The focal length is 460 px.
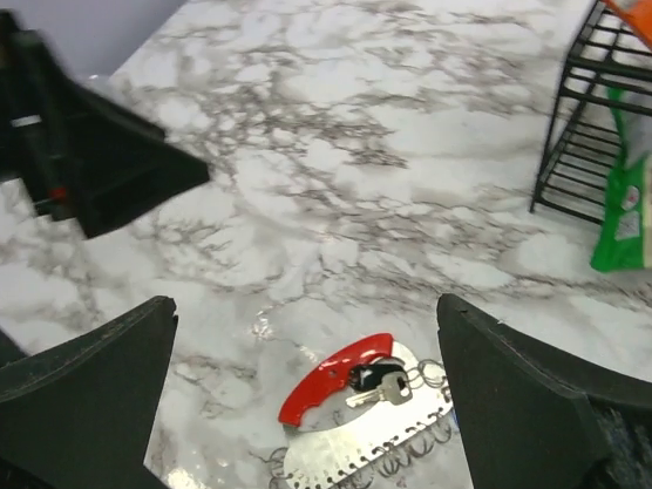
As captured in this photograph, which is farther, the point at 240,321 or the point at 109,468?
the point at 240,321

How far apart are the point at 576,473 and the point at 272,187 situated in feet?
1.580

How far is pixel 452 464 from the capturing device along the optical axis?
337 mm

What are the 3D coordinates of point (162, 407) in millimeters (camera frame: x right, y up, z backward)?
(-152, -151, -422)

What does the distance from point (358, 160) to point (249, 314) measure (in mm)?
208

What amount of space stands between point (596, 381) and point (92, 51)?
2.857 ft

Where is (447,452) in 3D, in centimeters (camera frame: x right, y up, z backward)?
(9.1, -15.5, -34.3)

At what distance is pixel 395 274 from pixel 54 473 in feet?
1.203

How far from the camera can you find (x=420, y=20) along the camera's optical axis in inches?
24.34

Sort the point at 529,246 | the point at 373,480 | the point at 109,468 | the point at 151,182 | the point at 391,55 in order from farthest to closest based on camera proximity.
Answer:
1. the point at 391,55
2. the point at 529,246
3. the point at 373,480
4. the point at 151,182
5. the point at 109,468

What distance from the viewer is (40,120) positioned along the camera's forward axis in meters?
0.215

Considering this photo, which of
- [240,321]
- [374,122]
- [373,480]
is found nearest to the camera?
[373,480]

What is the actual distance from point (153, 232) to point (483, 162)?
378 millimetres

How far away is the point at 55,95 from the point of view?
208mm

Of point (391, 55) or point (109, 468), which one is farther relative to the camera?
point (391, 55)

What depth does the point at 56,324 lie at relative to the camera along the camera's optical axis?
508 millimetres

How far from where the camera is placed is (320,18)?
0.682 meters

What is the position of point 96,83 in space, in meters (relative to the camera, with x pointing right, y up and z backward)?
(-0.328, 0.230, -0.651)

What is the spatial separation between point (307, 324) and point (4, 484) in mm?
361

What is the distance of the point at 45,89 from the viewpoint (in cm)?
20.5

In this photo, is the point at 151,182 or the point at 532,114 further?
the point at 532,114

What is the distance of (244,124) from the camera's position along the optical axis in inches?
23.54

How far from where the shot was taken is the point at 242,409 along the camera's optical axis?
15.80 inches
